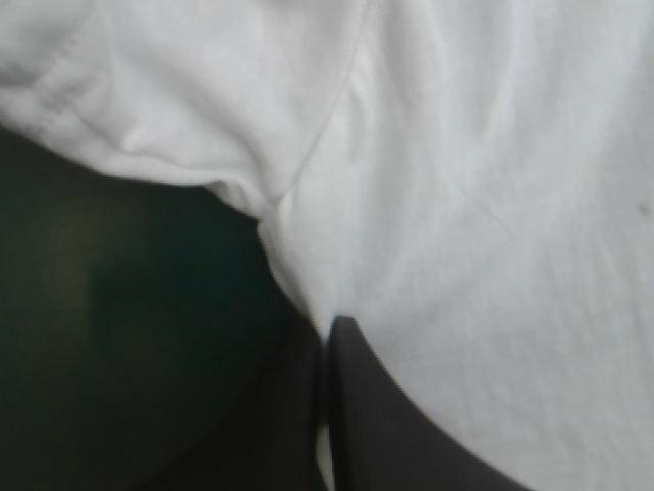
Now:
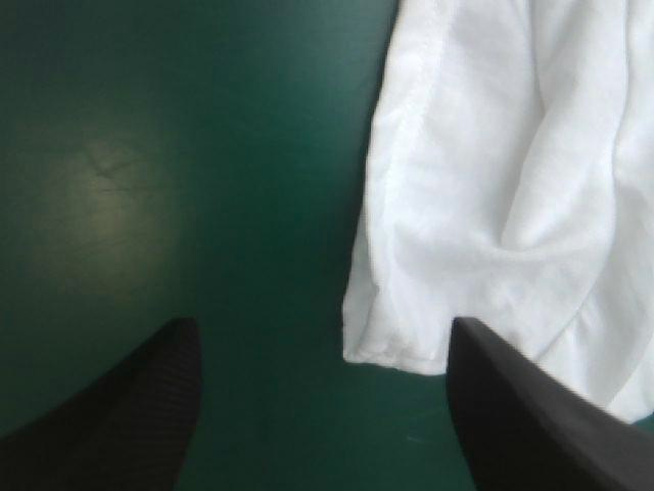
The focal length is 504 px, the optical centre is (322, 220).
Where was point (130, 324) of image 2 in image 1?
out of view
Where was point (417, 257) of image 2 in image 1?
out of view
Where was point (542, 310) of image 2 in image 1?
out of view
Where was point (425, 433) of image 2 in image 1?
out of view
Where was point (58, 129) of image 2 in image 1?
out of view
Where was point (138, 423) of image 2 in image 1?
on the gripper
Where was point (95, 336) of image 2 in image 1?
out of view
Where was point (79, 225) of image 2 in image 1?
out of view
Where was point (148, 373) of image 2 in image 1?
on the gripper
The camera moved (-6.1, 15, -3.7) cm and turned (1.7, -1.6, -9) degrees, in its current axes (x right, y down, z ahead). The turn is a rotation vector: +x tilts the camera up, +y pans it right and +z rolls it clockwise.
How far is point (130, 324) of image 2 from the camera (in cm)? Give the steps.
In image 1: out of view, so can't triangulate
Estimated depth ≈ 19.1 cm
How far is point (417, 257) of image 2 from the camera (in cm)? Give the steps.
In image 1: out of view, so can't triangulate
Estimated depth ≈ 18.4 cm
